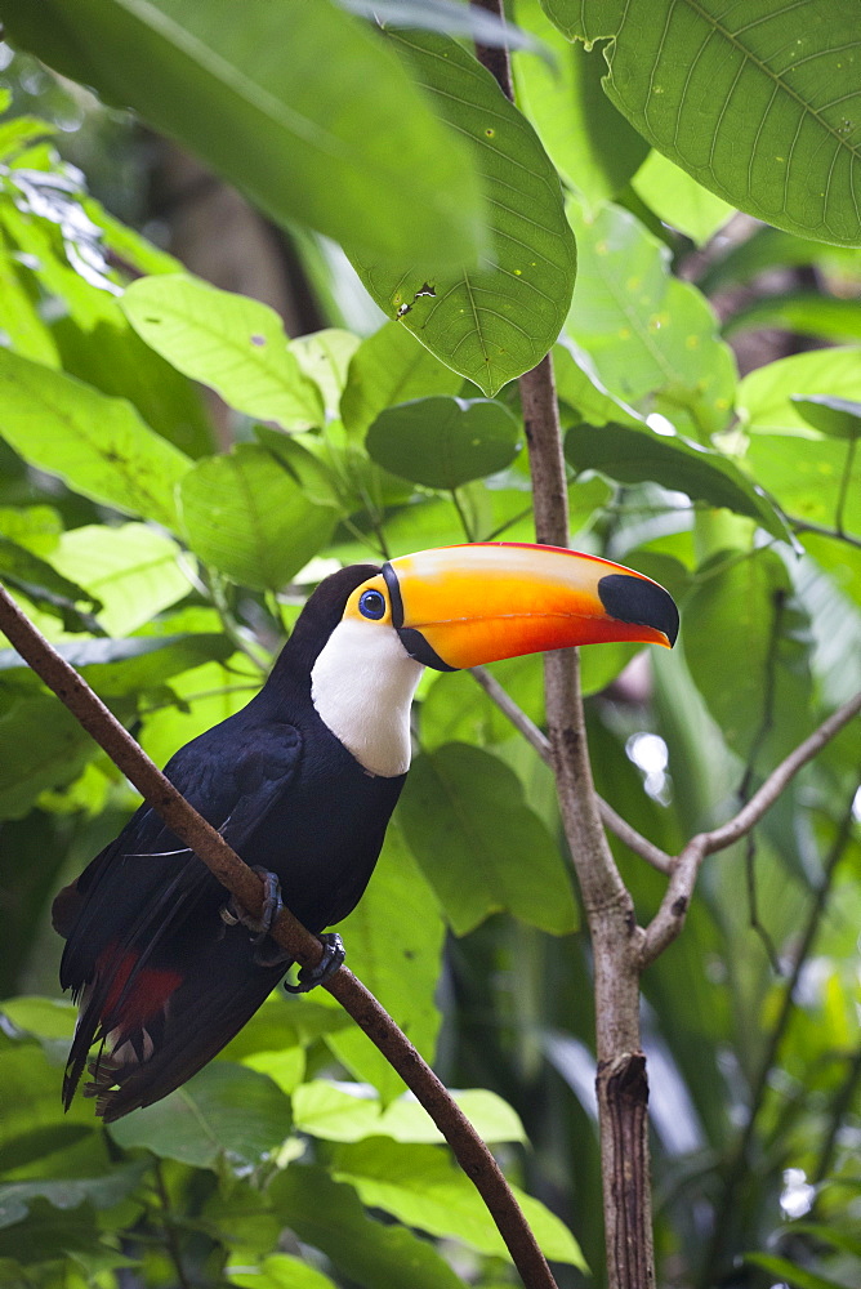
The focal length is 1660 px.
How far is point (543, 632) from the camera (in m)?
1.016
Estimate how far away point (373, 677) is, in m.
1.083
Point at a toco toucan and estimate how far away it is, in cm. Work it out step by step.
Location: (302, 795)
Opposite edges: (65, 1100), (534, 548)
Size in the image = sqrt((534 - 65)^2 + (1100 - 548)^2) = 724 px
Real size: about 45.7 cm
Depth = focal length * real size / size in the image = 1660 * 45.7 / 724 = 104.8 cm
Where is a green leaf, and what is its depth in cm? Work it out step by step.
Location: (518, 226)
Opposite edges: (472, 56), (495, 391)
Size in the image = sqrt((495 - 472)^2 + (391 - 56)^2) = 336 px
Real size: about 18.4 cm
Depth = focal length * real size / size in the image = 1660 * 18.4 / 336 = 90.9 cm
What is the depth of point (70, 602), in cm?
128.1
